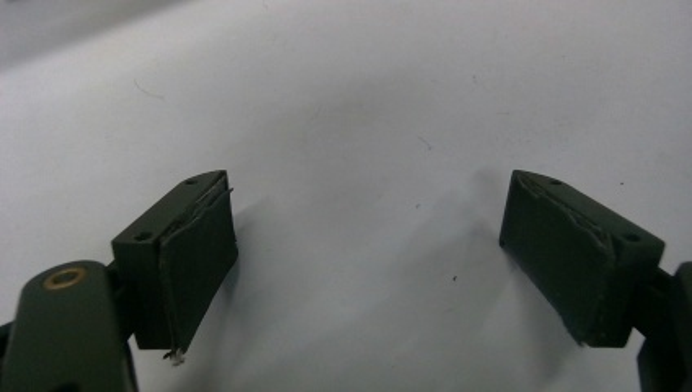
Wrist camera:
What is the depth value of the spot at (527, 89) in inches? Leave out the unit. 5.2
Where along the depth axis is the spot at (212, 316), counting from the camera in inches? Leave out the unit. 3.8
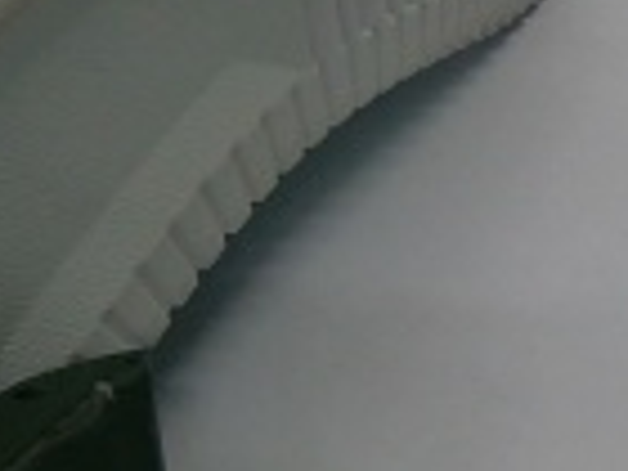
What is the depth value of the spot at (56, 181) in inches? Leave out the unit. 3.7
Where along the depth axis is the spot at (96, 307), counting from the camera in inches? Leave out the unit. 3.9
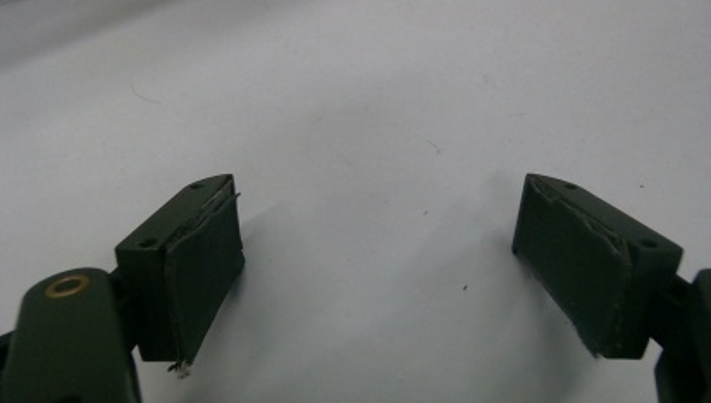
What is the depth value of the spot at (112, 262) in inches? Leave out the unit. 4.1
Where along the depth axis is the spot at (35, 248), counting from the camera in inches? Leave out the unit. 4.2
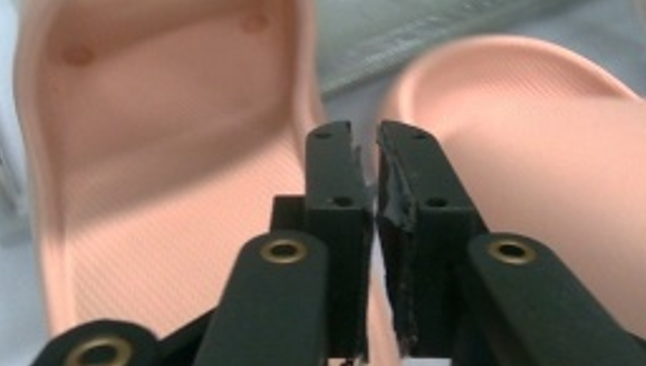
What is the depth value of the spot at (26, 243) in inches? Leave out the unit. 7.4
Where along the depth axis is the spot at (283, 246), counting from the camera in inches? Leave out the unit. 3.0
